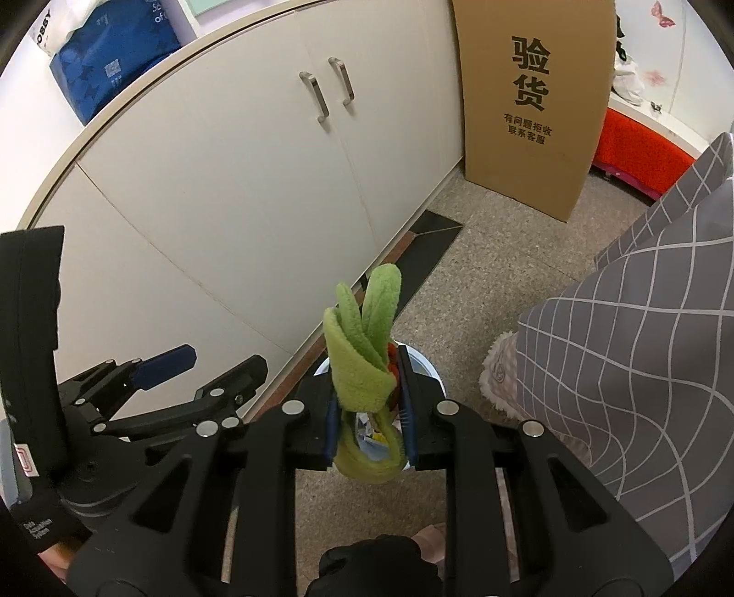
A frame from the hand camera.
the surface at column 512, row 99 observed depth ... 614 mm.
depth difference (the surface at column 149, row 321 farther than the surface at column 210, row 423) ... 290 mm.
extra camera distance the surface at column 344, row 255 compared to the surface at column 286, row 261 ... 142 mm.
